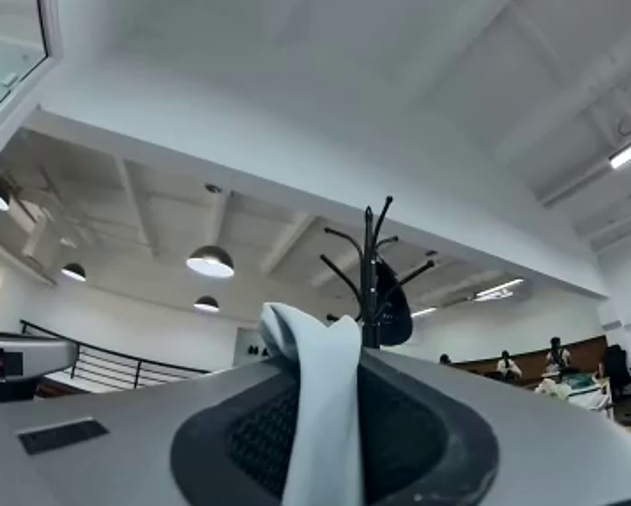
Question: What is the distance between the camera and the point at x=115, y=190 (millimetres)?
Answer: 3872

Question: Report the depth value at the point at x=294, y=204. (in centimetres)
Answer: 161.1

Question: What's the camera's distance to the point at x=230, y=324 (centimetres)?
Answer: 654.1

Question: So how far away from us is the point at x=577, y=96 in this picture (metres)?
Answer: 1.811

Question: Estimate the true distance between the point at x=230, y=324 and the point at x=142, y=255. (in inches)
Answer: 103.8

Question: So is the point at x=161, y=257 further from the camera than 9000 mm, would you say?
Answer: No.

